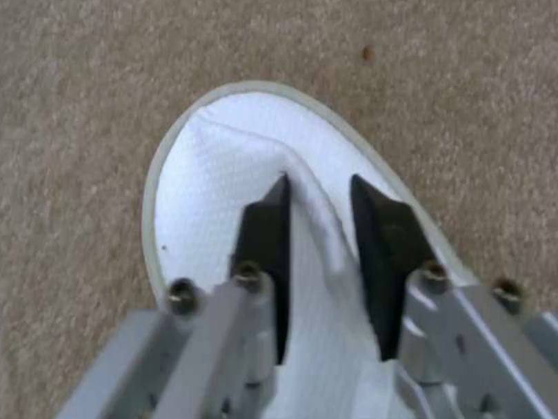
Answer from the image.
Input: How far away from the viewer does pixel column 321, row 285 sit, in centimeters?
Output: Close to 12.8 centimeters.
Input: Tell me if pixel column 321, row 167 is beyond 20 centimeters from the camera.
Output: No
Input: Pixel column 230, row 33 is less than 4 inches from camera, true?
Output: No
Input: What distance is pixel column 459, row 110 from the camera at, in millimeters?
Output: Roughly 170 millimeters from the viewpoint.
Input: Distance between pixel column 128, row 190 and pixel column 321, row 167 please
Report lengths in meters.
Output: Around 0.109 meters, point to point.
